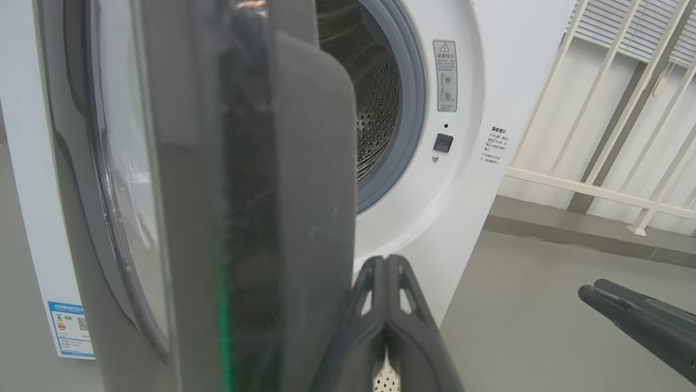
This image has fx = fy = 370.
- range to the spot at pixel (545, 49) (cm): 43
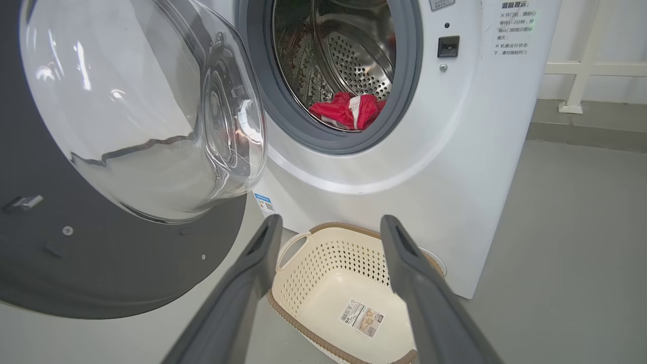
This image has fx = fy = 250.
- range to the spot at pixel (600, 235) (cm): 58
